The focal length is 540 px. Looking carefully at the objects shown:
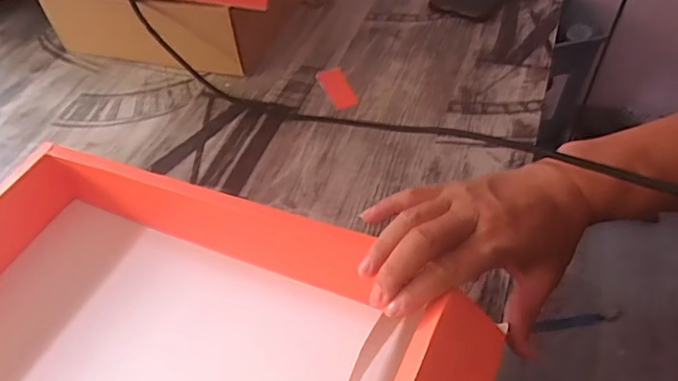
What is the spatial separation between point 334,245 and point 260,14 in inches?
11.68

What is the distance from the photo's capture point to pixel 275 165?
21.01 inches

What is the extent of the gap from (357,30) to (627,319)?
929mm

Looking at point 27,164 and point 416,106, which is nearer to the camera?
point 27,164

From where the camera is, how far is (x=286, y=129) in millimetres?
572

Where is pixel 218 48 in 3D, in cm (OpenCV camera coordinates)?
(-13.6, -15.7, 61.3)

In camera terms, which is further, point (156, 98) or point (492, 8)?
point (492, 8)

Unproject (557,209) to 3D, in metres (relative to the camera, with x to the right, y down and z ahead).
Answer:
(0.146, 0.013, 0.369)

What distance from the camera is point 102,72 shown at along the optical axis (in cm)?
66.2

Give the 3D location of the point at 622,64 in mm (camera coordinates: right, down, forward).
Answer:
(690, -305, 1367)

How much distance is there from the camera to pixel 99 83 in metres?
0.647

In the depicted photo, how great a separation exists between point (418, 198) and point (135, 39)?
0.413 meters

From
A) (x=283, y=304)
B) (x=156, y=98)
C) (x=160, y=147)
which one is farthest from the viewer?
(x=156, y=98)

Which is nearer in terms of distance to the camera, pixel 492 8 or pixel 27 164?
pixel 27 164

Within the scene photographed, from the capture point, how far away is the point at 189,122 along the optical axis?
586mm

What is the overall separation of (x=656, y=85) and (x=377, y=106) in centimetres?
118.9

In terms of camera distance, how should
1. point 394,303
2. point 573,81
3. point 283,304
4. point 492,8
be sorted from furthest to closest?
point 573,81 > point 492,8 > point 283,304 > point 394,303

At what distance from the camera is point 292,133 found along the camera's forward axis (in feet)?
1.861

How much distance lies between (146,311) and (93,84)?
0.345 metres

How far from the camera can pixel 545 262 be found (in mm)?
371

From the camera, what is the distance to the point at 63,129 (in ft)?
1.942

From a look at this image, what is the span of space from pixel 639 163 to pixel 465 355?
0.186 meters

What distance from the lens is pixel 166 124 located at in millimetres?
587
